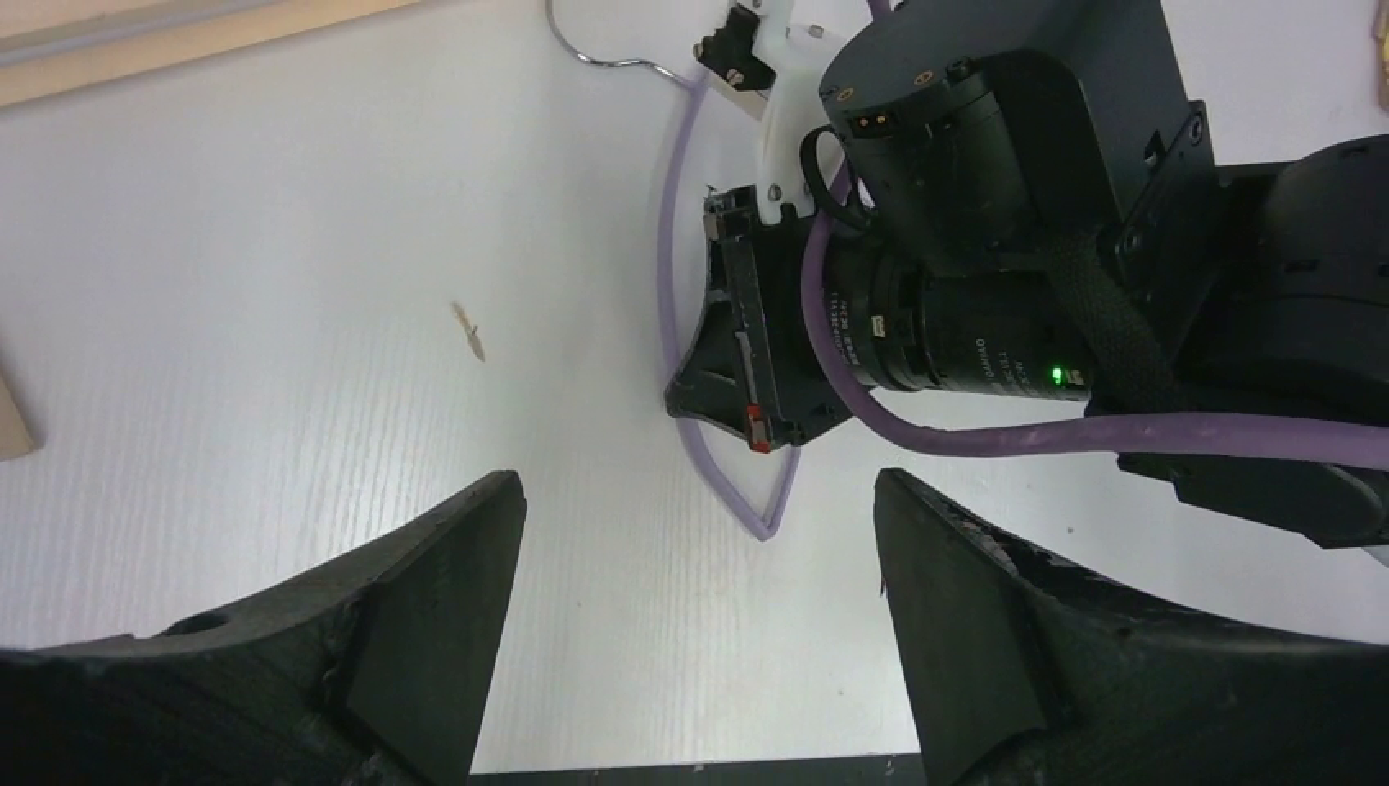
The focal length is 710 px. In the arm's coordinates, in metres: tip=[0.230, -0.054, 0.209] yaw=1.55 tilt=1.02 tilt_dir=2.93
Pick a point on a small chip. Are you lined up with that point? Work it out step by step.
Small chip: at (470, 333)
Spot straight below the gripper: (579, 477)
Gap right in the picture ≈ -0.051 m
Gap up in the picture ≈ 0.067 m
Picture right, in the arm's axes = (cos(yaw), sin(yaw)) = (cos(1.55), sin(1.55)) = (0.021, 1.000)
Picture up, in the arm's axes = (-sin(yaw), cos(yaw)) = (-1.000, 0.021)
Move = gap right × picture right + gap up × picture up = -0.051 × (0.021, 1.000) + 0.067 × (-1.000, 0.021) = (-0.068, -0.050) m
New position = tip + move = (0.230, -0.054) + (-0.068, -0.050) = (0.162, -0.104) m
Length of the move = √((-0.068)² + (-0.050)²) = 0.084 m
Lined up (within 0.02 m)? 0.084 ≥ 0.02, so no
